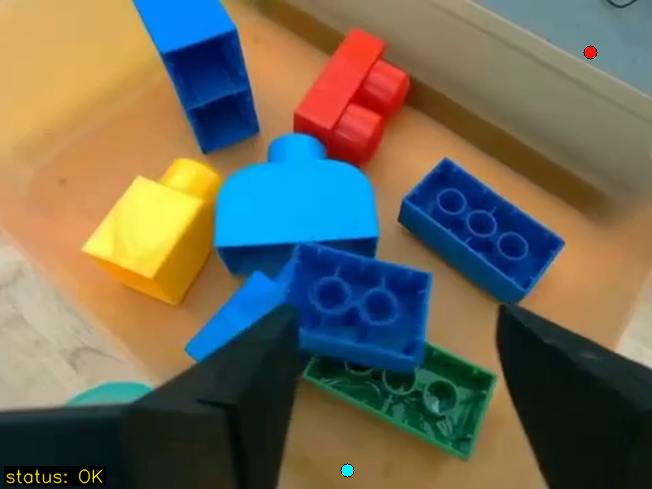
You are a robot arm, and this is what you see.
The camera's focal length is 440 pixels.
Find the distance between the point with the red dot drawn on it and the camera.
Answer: In camera coordinates, the point with the red dot drawn on it has a depth of 1.429 meters.
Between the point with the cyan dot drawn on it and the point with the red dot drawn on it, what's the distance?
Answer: The distance from the point with the cyan dot drawn on it to the point with the red dot drawn on it is 1.722 meters.
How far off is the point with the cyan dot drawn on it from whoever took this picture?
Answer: Looking through the camera, the point with the cyan dot drawn on it is about 0.163 meters away.
